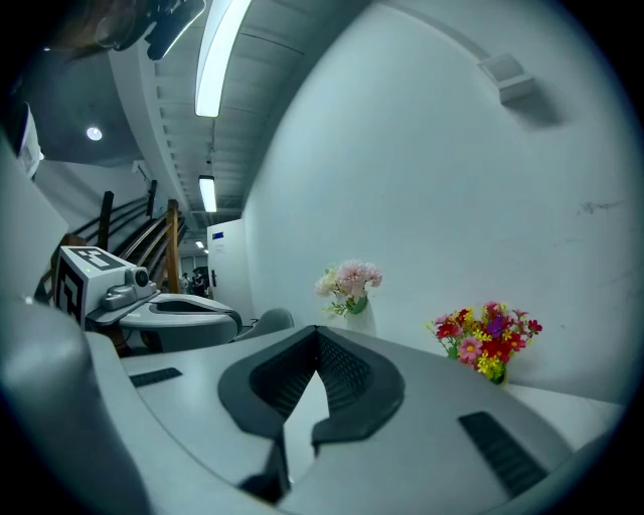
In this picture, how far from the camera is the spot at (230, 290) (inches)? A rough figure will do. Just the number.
102
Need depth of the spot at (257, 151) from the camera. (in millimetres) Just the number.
1684
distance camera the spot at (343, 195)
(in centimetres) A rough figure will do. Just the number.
50
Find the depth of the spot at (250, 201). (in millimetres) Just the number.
2075
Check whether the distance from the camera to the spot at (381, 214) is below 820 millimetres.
yes
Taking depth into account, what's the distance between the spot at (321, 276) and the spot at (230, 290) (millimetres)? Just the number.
2666
